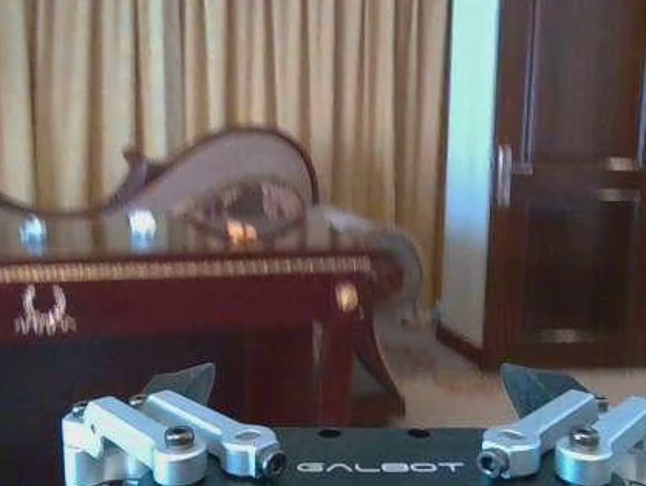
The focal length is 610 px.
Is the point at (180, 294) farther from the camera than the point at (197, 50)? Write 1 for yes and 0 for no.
0
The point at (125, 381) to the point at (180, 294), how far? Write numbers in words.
Fifty-four centimetres
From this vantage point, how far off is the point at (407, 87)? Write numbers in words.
Three hundred forty centimetres
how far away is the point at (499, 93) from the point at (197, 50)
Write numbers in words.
One hundred fifty-three centimetres
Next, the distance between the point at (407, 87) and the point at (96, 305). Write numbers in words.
Two hundred sixty-nine centimetres
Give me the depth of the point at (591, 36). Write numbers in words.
Two hundred forty-nine centimetres
